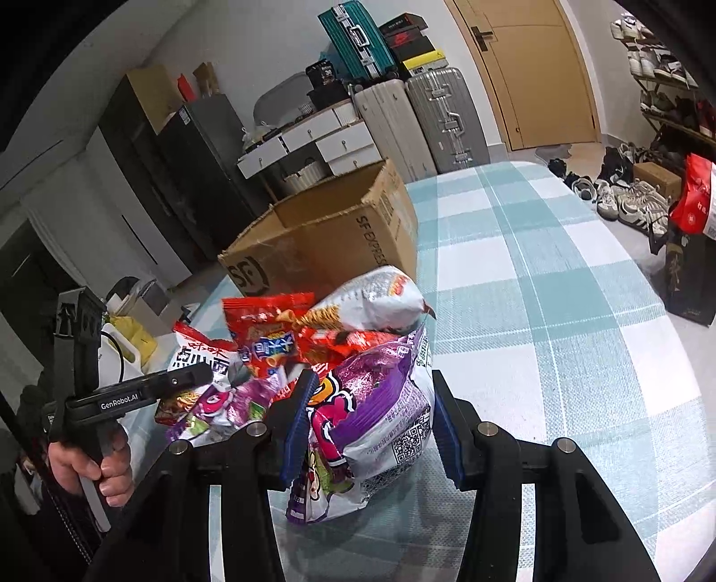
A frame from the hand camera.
| est. distance the spot at (411,151) to the spot at (433,167) (meters) | 0.16 |
| the spot at (510,134) depth from viewpoint (meters) | 1.43 |
| the spot at (462,279) distance from viewpoint (meters) | 0.23 |
| range to the spot at (236,156) (meters) | 1.57 |
| the spot at (411,151) distance to camera (meters) | 1.33 |
| measured distance the spot at (310,120) to the spot at (236,156) (meters) | 0.68 |
